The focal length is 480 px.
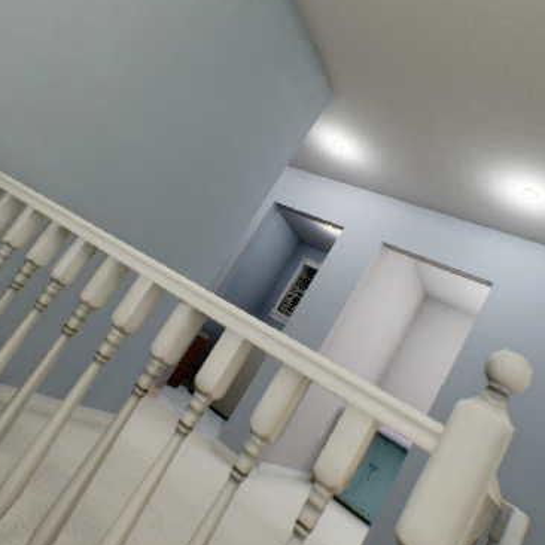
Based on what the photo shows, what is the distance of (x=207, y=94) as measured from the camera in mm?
2347

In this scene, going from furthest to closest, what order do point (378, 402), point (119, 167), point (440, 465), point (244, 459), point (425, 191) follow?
point (425, 191)
point (119, 167)
point (244, 459)
point (378, 402)
point (440, 465)

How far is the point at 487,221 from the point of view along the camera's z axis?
356cm

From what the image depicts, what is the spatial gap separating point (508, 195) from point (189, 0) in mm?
2308

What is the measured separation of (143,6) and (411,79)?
4.93 feet

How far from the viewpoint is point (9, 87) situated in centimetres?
164

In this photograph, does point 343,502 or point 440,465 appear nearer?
point 440,465

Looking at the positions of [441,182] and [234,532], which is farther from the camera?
[441,182]

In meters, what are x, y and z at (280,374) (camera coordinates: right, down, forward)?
(0.01, 0.16, 0.79)

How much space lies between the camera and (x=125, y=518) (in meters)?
0.80

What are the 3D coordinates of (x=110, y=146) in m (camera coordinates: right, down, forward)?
(-0.71, -0.56, 2.04)

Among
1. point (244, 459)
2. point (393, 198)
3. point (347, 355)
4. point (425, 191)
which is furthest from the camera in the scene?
point (347, 355)

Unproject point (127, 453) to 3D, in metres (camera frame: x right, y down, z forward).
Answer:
(-0.75, 0.92, 2.51)

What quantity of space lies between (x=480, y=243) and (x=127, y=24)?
2890 mm

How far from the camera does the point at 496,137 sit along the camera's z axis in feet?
8.81

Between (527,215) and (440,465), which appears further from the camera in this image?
(527,215)

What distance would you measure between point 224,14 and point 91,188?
106 cm

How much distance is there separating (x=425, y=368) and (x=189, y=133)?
169 inches

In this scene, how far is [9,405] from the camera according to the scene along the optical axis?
101cm

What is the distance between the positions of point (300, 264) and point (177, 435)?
603cm

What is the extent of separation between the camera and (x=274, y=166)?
298cm

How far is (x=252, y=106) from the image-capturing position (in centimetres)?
263

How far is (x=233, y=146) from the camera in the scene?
263 cm
